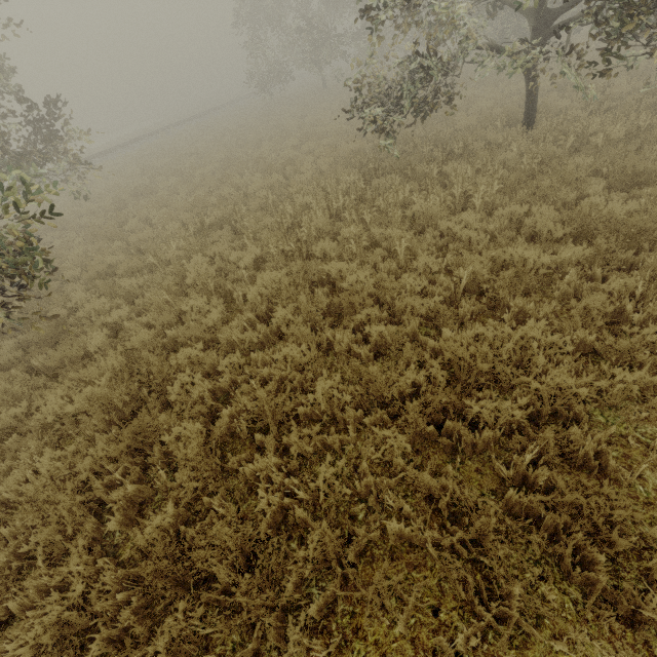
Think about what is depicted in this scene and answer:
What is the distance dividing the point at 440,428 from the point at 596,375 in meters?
1.92

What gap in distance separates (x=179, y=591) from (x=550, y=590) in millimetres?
3166

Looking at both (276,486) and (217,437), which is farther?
(217,437)

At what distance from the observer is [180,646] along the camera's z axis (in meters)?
2.69

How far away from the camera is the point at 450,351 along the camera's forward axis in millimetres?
3971

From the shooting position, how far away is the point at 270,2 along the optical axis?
24.5 metres

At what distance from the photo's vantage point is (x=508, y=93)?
14.1 m

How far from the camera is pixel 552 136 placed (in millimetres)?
8555

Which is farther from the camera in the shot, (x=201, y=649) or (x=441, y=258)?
(x=441, y=258)

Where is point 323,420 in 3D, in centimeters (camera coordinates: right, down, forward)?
(-6, 109, 391)

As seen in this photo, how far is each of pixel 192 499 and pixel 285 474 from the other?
1170mm

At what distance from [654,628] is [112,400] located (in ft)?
20.3

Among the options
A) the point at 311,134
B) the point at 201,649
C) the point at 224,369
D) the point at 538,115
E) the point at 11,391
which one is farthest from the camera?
the point at 311,134

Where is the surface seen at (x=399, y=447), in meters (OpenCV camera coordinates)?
(0.75, 1.24, 3.44)

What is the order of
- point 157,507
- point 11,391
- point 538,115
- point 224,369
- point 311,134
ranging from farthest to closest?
point 311,134 → point 538,115 → point 11,391 → point 224,369 → point 157,507

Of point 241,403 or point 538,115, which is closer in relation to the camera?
point 241,403

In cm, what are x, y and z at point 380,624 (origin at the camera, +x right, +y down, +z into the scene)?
(43, 244, 271)

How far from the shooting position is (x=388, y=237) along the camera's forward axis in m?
7.17

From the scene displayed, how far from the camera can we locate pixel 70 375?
18.4 feet

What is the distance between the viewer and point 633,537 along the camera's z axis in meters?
2.60

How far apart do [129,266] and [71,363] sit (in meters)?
3.29
